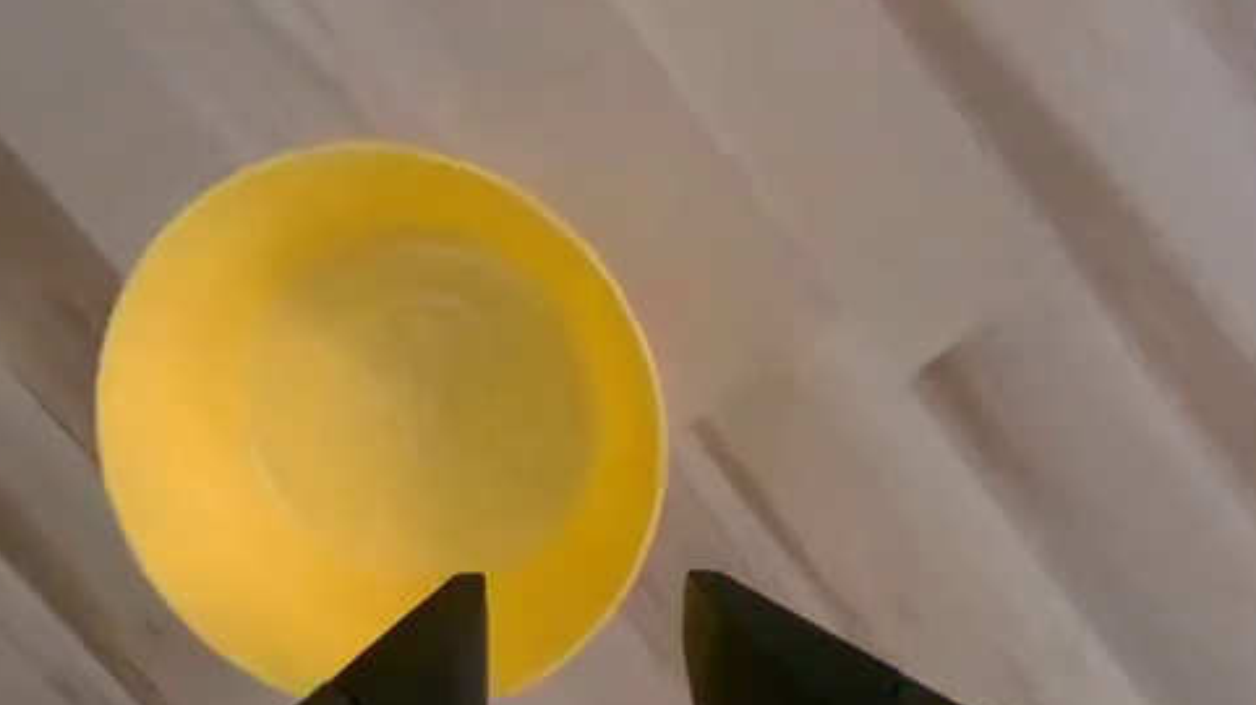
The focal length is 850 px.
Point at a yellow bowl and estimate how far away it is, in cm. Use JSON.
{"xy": [382, 406], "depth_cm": 21.9}
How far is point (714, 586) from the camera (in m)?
0.10
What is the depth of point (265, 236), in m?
0.19
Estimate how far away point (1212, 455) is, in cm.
19.9
